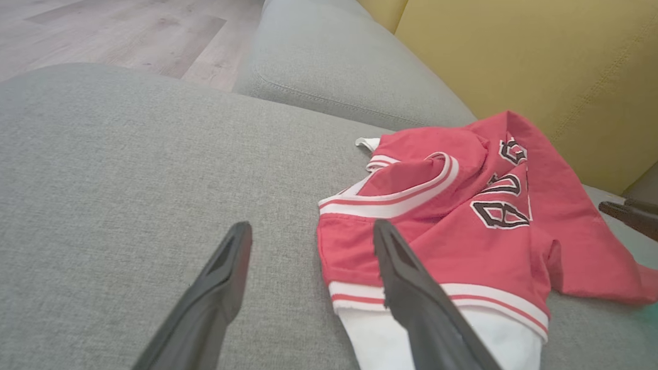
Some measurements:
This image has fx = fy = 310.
- How far is the pale wooden floor at <34, 13> from where the picture was taken? Tell me briefly.
- About 128.5 cm from the camera.
- How far is the yellow backrest at <538, 58> from where the picture was taken? Tell me briefly.
- About 68.7 cm from the camera.
- How far is the spot at pixel <90, 143> from where the picture was taken? Tell me briefly.
- About 22.7 cm from the camera.
- How far is the spot at pixel <187, 178> from where the picture was taken? Tell me briefly.
- About 22.6 cm from the camera.
- How far is the spot at pixel <77, 24> from where the picture was taken? Tell me briefly.
- About 132.7 cm from the camera.
- How far is the spot at pixel <21, 286> from where the picture was taken? Tell me briefly.
- About 13.5 cm from the camera.
- Which would the camera see as farther away: the spot at pixel <277, 222> or the spot at pixel <237, 239>? Answer in a sentence.
- It's the spot at pixel <277, 222>.
